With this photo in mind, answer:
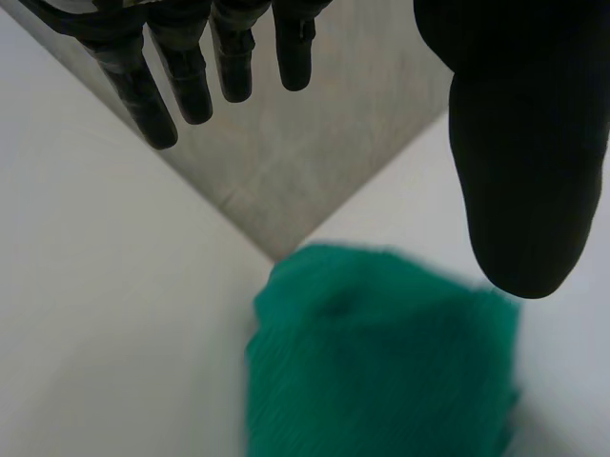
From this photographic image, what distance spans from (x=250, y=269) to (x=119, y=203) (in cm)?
19.5

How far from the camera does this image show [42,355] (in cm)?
22.7

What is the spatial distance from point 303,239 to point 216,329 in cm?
29.9

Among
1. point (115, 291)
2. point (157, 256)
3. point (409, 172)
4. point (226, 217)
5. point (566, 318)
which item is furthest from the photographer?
point (226, 217)

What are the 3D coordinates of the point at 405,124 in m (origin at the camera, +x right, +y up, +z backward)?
(0.157, 0.169, -0.586)

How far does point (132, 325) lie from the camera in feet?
0.945

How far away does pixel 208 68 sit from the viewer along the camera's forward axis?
52.6cm

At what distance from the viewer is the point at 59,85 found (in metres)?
0.459

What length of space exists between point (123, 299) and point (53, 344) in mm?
69

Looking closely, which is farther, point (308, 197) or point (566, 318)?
point (308, 197)

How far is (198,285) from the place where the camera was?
1.275 feet

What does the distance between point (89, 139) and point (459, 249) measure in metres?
0.415

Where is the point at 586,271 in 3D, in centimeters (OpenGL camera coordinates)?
(16.9, -2.4, -22.3)

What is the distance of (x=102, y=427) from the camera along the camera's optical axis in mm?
225

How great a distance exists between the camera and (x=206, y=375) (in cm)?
30.3

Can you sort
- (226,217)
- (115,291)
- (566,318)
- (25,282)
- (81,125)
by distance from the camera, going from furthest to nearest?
(226,217) → (81,125) → (115,291) → (25,282) → (566,318)

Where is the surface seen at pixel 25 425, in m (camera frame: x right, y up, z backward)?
(-0.150, -0.104, -0.199)

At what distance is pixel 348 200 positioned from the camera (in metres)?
0.613

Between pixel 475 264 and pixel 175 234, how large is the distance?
31.4 cm

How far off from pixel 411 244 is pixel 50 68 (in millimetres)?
493

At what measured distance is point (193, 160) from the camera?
56.9cm

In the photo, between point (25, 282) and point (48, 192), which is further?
point (48, 192)

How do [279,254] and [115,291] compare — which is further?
[279,254]
